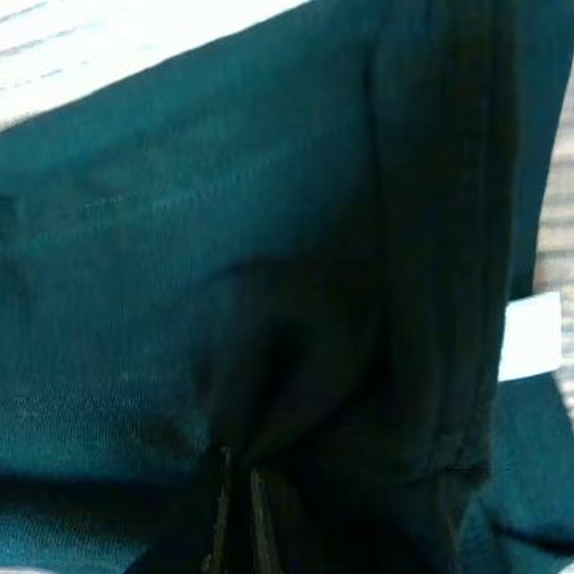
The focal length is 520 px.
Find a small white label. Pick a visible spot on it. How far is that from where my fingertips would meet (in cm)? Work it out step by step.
Where the fingertips would meet: at (238, 474), depth: about 9.5 cm
Small white label: at (533, 337), depth: about 15.9 cm
Ahead = object depth - fingertip depth = 15.9 - 9.5 = 6.4 cm
Right of the fingertips: about 9.1 cm
Down from the fingertips: about -1.9 cm
Straight-line distance = sqrt(ahead^2 + right^2 + down^2) = sqrt(6.4^2 + 9.1^2 + (-1.9)^2) = 11.3 cm
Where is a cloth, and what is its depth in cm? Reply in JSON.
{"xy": [209, 265], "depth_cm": 16.8}
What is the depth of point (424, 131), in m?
0.14
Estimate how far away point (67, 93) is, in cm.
15.7
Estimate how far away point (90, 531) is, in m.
0.21
